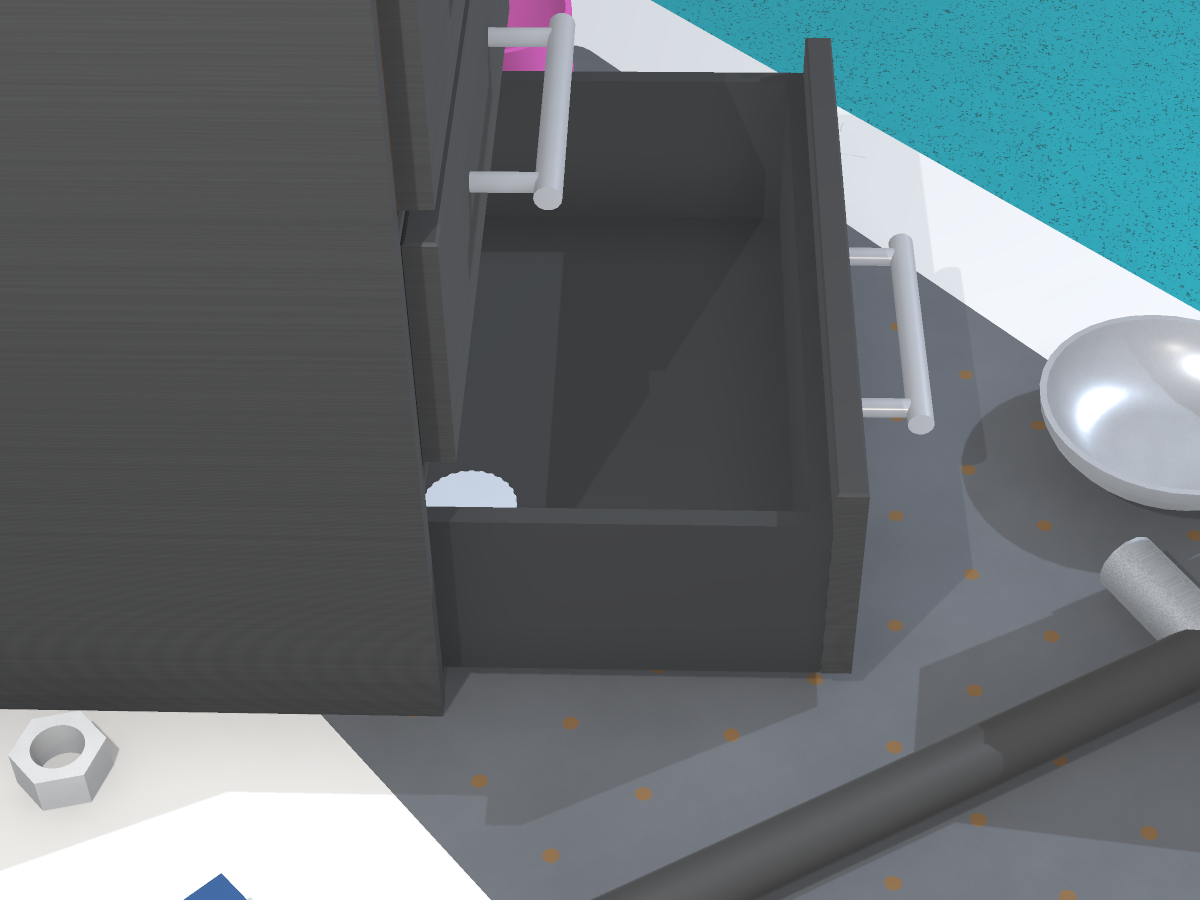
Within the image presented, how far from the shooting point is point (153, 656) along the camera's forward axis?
32.20 inches

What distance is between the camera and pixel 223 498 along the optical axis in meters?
0.756

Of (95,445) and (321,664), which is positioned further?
(321,664)

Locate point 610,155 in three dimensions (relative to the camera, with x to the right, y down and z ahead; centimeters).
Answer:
(0.5, -14.3, 102.4)

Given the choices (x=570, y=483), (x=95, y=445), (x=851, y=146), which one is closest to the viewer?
(x=95, y=445)

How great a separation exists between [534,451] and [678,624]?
139 millimetres

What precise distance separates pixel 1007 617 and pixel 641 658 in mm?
156

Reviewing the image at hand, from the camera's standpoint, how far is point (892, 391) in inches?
38.29

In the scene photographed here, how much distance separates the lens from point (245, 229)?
67.2 cm

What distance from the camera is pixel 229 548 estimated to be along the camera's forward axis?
77.4 cm

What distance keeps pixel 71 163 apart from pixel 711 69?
0.571 m

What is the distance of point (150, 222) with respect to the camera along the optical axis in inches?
26.43

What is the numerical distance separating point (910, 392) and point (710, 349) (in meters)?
0.130

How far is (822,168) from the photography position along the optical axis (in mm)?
911

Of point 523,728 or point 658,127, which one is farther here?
point 658,127

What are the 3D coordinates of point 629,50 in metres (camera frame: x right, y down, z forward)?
(0.016, -0.223, 1.181)

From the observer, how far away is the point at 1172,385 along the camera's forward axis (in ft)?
3.156
